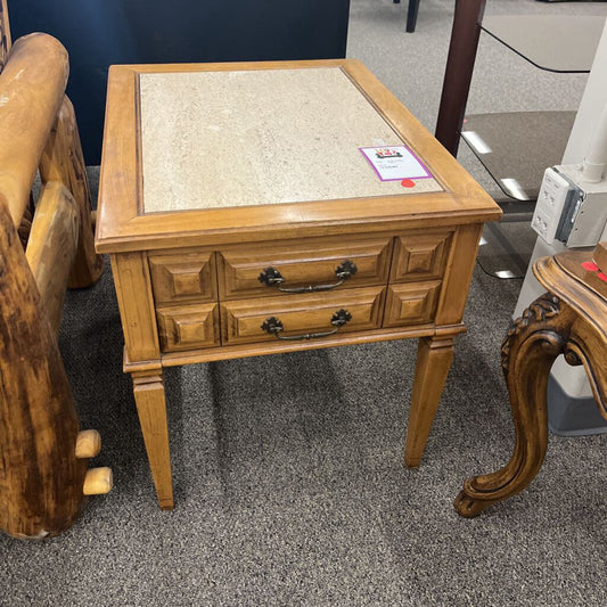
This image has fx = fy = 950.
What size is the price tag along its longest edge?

Approx. 0.10 m

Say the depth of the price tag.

Approx. 1.25 m

